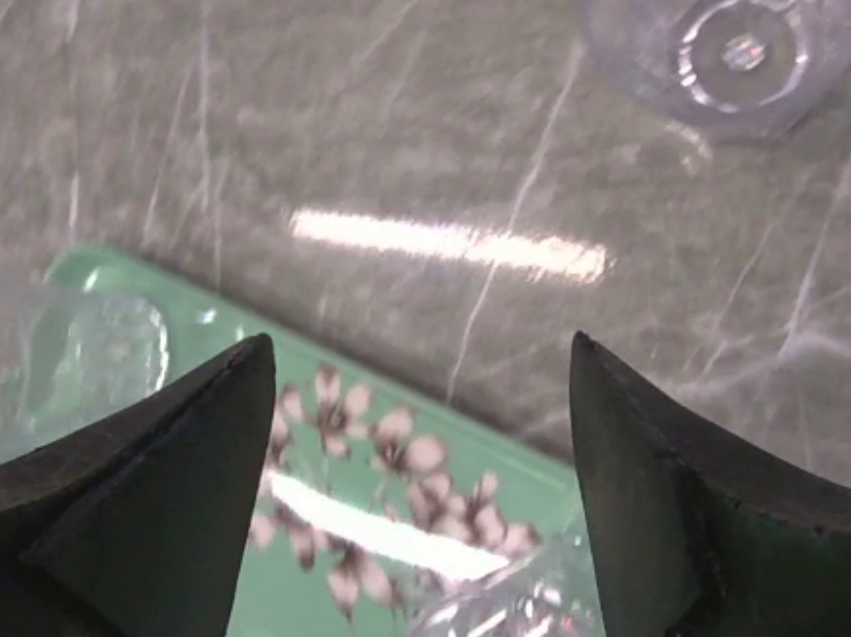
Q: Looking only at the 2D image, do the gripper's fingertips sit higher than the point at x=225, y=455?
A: yes
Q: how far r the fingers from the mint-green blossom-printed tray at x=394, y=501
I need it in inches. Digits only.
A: 8.4
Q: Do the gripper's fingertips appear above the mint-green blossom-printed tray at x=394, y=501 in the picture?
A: yes
